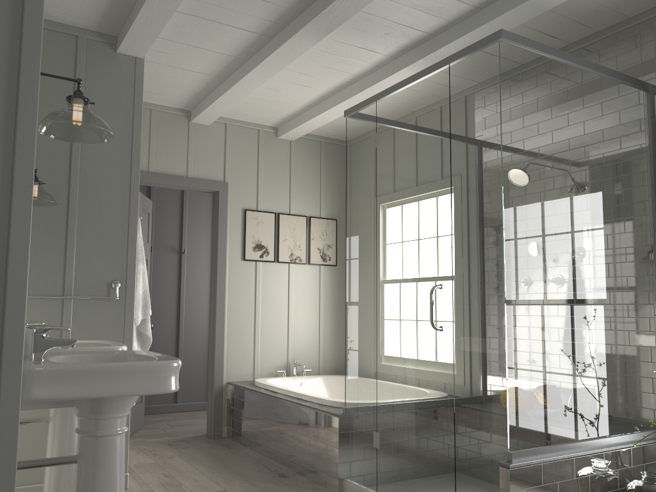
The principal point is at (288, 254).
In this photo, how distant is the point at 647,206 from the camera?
3054 mm

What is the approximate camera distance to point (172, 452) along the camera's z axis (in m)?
4.27

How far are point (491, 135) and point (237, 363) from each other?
3094 mm

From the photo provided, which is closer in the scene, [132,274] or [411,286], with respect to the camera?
[411,286]

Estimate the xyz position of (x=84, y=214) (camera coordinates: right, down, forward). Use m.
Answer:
(-1.23, -0.24, 3.41)

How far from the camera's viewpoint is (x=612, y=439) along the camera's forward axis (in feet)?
8.90

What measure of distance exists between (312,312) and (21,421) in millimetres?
3053

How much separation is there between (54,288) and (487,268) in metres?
2.38

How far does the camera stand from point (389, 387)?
3089 mm

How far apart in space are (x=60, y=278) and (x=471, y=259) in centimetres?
229

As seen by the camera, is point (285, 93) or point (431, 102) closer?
point (431, 102)

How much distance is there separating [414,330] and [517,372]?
608mm

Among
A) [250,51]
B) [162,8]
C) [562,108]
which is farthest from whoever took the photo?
[250,51]

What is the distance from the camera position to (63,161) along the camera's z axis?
3374mm

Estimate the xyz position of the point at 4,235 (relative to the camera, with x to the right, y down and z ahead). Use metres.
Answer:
(-0.80, -0.05, 1.60)

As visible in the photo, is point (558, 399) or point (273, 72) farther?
point (273, 72)

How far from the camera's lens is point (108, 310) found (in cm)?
343

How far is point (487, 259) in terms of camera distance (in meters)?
2.55

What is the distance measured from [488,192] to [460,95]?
532mm

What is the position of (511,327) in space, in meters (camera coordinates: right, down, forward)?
(0.97, 0.32, 2.45)

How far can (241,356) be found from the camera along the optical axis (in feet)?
16.2

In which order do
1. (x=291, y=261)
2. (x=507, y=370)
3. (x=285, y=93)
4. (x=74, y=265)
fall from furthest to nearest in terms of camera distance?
1. (x=291, y=261)
2. (x=285, y=93)
3. (x=74, y=265)
4. (x=507, y=370)

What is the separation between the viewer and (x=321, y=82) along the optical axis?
13.9ft
